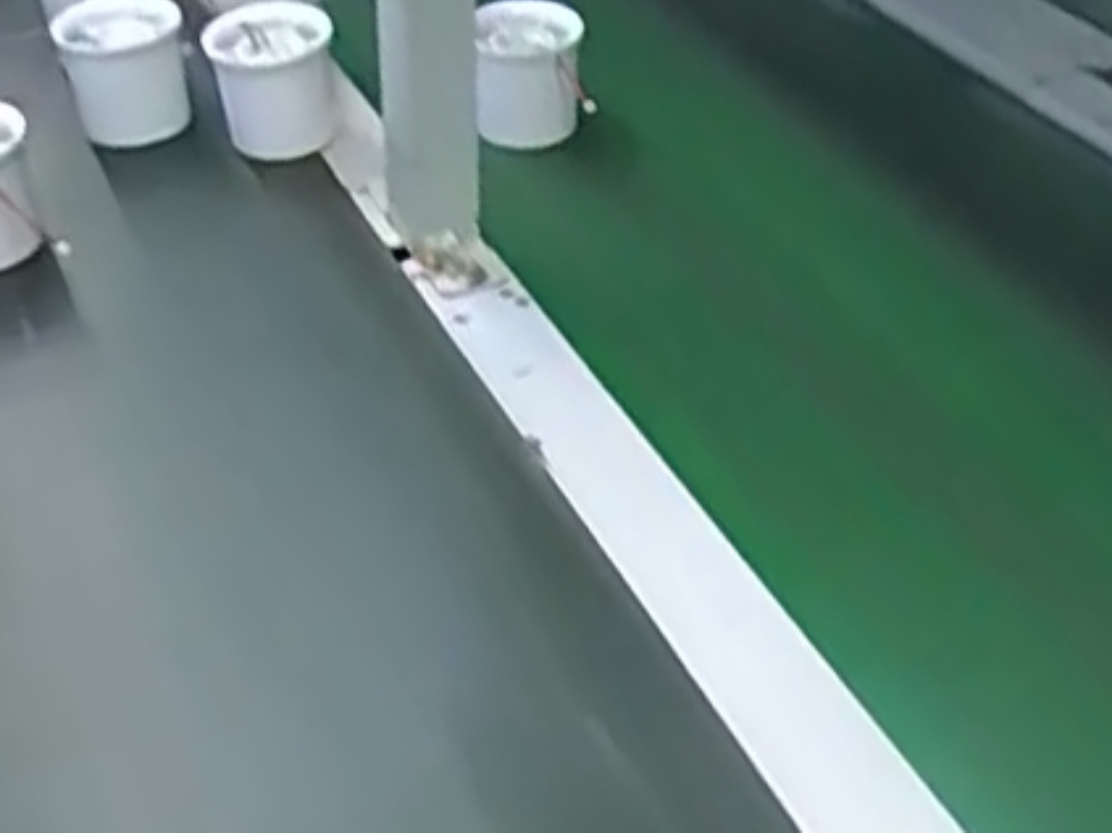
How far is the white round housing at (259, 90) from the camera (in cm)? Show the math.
Endpoints: (267, 0), (267, 162)
True span ≈ 7.5 cm
Apparent span = 162 - 0 = 162 px
Focal length ≈ 1500 px
Distance from the camera = focal length * true span / apparent span = 1500 * 7.5 / 162 = 69.4 cm
